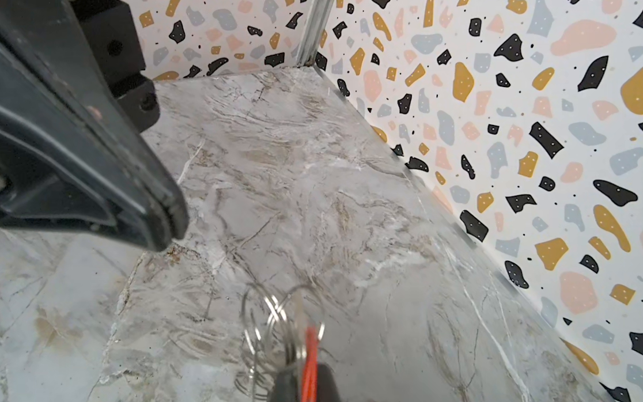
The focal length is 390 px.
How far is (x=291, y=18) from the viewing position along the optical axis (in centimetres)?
84.9

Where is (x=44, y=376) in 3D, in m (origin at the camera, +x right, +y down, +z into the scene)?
(-0.269, 0.157, 0.378)

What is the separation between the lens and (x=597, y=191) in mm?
573

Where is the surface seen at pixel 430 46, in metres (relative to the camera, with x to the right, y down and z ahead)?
(0.199, -0.268, 0.700)

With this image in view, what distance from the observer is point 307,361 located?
0.311ft

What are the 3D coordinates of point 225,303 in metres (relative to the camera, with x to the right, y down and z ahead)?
(-0.120, 0.116, 0.484)

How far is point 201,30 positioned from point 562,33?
623 mm

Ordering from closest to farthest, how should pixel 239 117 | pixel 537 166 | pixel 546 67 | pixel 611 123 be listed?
pixel 611 123
pixel 546 67
pixel 537 166
pixel 239 117

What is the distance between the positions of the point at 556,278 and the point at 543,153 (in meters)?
0.19

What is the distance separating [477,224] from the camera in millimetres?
727

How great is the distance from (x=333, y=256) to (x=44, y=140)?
0.51 metres

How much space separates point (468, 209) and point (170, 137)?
21.31 inches

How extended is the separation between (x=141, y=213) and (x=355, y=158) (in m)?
0.67

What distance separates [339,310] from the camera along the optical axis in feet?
1.75

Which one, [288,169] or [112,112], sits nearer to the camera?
[112,112]

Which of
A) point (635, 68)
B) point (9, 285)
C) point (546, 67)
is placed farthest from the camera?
point (546, 67)

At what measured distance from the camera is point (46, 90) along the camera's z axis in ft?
0.29

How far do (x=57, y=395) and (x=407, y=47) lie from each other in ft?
2.34

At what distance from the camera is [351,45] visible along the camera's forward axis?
840 mm

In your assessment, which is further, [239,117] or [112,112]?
[239,117]

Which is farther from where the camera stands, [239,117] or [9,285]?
[239,117]

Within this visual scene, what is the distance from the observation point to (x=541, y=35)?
1.859 feet

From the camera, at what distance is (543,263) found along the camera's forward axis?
0.66 m
